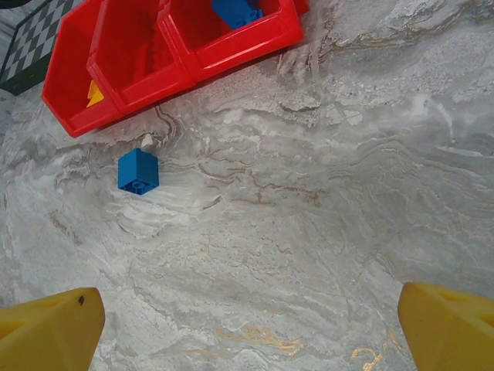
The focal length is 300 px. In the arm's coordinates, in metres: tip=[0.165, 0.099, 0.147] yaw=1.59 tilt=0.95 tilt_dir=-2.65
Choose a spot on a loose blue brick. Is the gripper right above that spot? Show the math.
Loose blue brick: at (138, 170)
Going straight down, the gripper lands at: (362, 299)
Error right in the picture ≈ -0.205 m
Error up in the picture ≈ 0.135 m
Picture right, in the arm's axes = (cos(yaw), sin(yaw)) = (cos(1.59), sin(1.59)) = (-0.019, 1.000)
Picture up, in the arm's axes = (-sin(yaw), cos(yaw)) = (-1.000, -0.019)
Move = error right · picture right + error up · picture up = -0.205 · (-0.019, 1.000) + 0.135 · (-1.000, -0.019) = (-0.131, -0.208) m
Goal = tip + move = (0.165, 0.099) + (-0.131, -0.208) = (0.034, -0.109) m
Length of the move = √((-0.131)² + (-0.208)²) = 0.246 m
Lined up (within 0.02 m)? 0.246 ≥ 0.02, so no
